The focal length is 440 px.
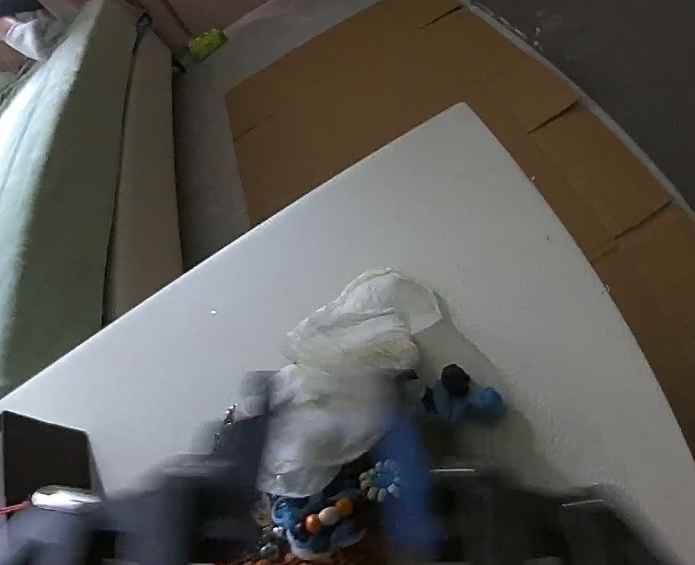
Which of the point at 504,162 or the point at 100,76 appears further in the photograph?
the point at 100,76

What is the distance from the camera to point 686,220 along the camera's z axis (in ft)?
1.646

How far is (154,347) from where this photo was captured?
22.4 cm

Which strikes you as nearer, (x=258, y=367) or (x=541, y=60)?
(x=258, y=367)

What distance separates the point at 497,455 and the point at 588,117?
711mm

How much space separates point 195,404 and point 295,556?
94mm

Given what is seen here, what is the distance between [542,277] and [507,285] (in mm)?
13

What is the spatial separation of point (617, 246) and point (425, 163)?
496 millimetres

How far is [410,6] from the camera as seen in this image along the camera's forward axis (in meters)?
0.970

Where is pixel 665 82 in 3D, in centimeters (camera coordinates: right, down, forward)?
(42.3, -25.8, 42.0)

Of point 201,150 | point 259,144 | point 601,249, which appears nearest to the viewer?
point 601,249

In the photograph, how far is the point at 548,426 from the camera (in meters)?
0.129

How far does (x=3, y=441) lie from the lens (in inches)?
6.54

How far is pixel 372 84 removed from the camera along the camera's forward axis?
35.38 inches

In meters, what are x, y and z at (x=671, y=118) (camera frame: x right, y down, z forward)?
(0.450, -0.221, 0.452)

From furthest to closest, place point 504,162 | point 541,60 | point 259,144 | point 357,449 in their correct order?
1. point 259,144
2. point 541,60
3. point 504,162
4. point 357,449

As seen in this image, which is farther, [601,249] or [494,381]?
[601,249]

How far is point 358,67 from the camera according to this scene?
3.086ft

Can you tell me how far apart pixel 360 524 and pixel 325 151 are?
82.9cm

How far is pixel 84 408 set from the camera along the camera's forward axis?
0.233 metres

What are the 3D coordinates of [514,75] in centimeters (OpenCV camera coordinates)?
(32.9, -39.7, 74.1)

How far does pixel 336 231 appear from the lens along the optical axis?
199mm

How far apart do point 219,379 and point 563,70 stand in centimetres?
81.4
